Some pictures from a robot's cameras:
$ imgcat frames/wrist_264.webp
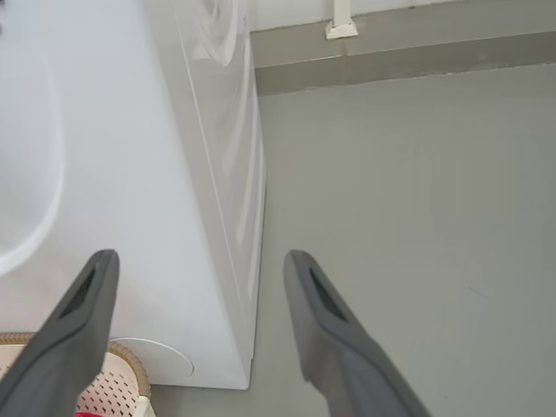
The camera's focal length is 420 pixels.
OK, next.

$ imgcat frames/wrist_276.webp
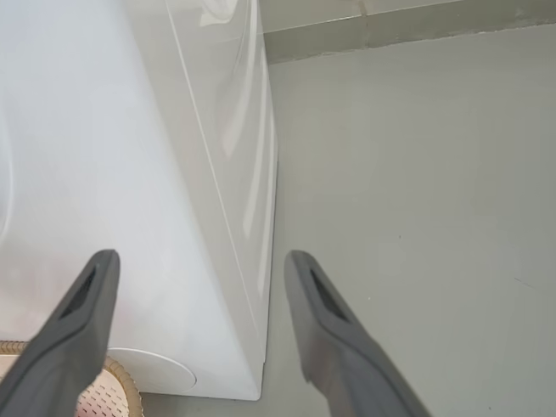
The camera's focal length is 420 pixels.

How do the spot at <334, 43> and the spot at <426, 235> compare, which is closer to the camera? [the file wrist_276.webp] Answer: The spot at <426, 235>.
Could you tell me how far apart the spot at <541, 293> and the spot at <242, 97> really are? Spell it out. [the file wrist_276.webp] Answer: Forty centimetres.
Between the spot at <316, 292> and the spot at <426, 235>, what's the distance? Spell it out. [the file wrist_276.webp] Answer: Fifty-five centimetres.
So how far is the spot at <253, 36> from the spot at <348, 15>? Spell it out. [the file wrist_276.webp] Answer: Fifty-six centimetres.
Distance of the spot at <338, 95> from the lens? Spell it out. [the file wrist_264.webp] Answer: One hundred nine centimetres.
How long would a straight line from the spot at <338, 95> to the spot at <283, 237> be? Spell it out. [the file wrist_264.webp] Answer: Fifty-one centimetres.
